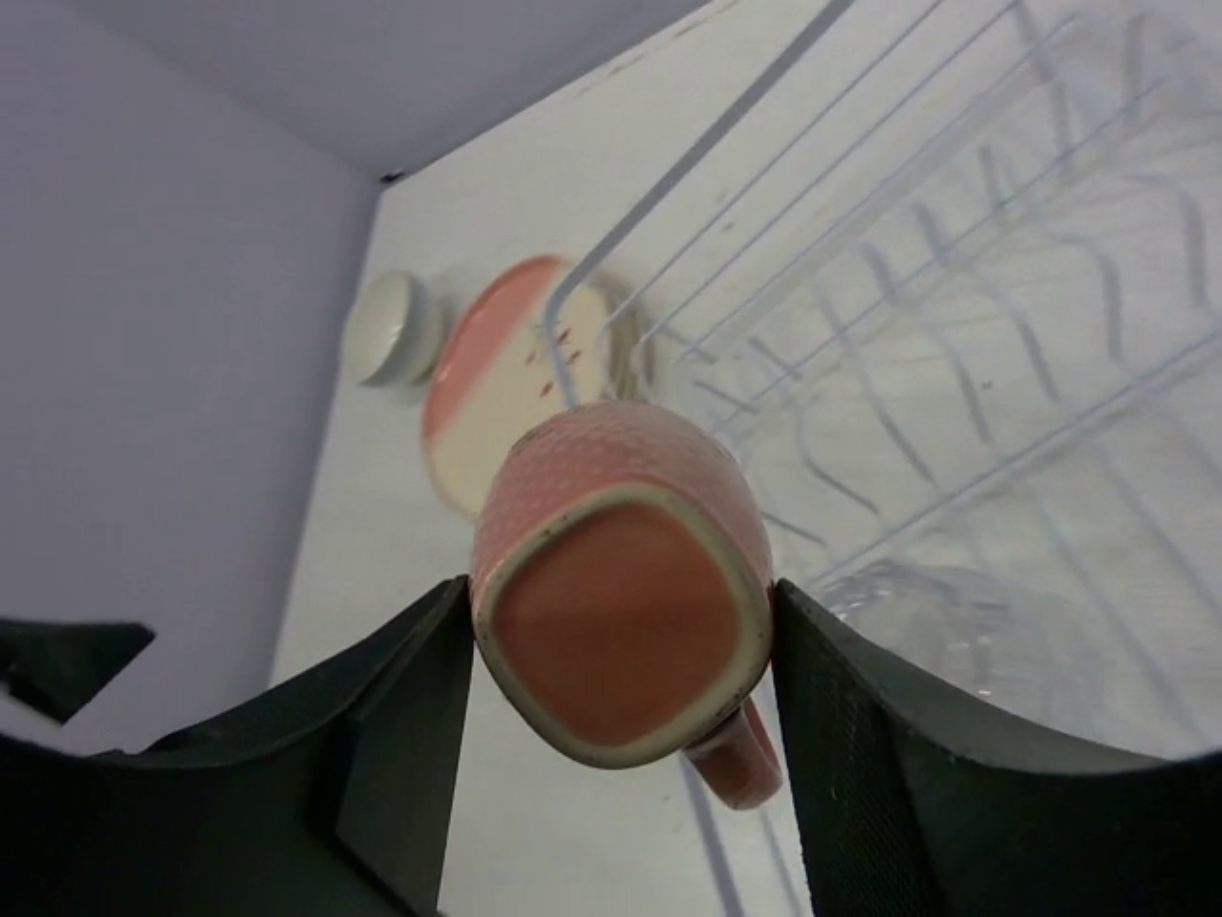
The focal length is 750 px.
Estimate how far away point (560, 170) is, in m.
0.662
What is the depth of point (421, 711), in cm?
9.8
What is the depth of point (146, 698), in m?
0.775
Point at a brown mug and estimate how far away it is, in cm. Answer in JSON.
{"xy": [621, 577], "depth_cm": 11.5}
